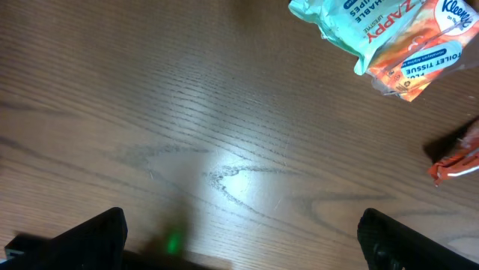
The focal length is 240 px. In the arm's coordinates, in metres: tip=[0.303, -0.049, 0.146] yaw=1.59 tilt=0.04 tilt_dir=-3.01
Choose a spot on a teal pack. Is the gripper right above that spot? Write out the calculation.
Teal pack: pixel (358, 23)
Spot straight below the gripper: (242, 104)
Offset right in the picture ~ 0.082 m
Offset up in the picture ~ 0.073 m
Picture right, in the arm's axes = (cos(yaw), sin(yaw)) = (cos(1.59), sin(1.59)) = (-0.019, 1.000)
Picture up, in the arm's axes = (-sin(yaw), cos(yaw)) = (-1.000, -0.019)
Move = offset right * picture right + offset up * picture up = 0.082 * (-0.019, 1.000) + 0.073 * (-1.000, -0.019) = (-0.075, 0.081) m
Target = tip + move = (0.303, -0.049) + (-0.075, 0.081) = (0.228, 0.032) m
Length of the move = sqrt((-0.075)**2 + 0.081**2) = 0.110 m
Lined up (within 0.02 m)? 0.110 >= 0.02, so no
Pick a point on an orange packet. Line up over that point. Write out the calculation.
Orange packet: pixel (412, 60)
Spot straight below the gripper: (242, 104)
Offset right in the picture ~ 0.132 m
Offset up in the picture ~ 0.048 m
Picture right, in the arm's axes = (cos(yaw), sin(yaw)) = (cos(1.59), sin(1.59)) = (-0.019, 1.000)
Picture up, in the arm's axes = (-sin(yaw), cos(yaw)) = (-1.000, -0.019)
Move = offset right * picture right + offset up * picture up = 0.132 * (-0.019, 1.000) + 0.048 * (-1.000, -0.019) = (-0.051, 0.131) m
Target = tip + move = (0.303, -0.049) + (-0.051, 0.131) = (0.252, 0.082) m
Length of the move = sqrt((-0.051)**2 + 0.131**2) = 0.141 m
Lined up before moving (within 0.02 m)? 0.141 >= 0.02, so no
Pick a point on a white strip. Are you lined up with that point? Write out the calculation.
White strip: pixel (450, 175)
Spot straight below the gripper: (242, 104)
Offset right in the picture ~ 0.224 m
Offset up in the picture ~ -0.071 m
Picture right, in the arm's axes = (cos(yaw), sin(yaw)) = (cos(1.59), sin(1.59)) = (-0.019, 1.000)
Picture up, in the arm's axes = (-sin(yaw), cos(yaw)) = (-1.000, -0.019)
Move = offset right * picture right + offset up * picture up = 0.224 * (-0.019, 1.000) + (-0.071) * (-1.000, -0.019) = (0.067, 0.225) m
Target = tip + move = (0.303, -0.049) + (0.067, 0.225) = (0.370, 0.176) m
Length of the move = sqrt(0.067**2 + 0.225**2) = 0.235 m
Lined up (within 0.02 m)? 0.235 >= 0.02, so no
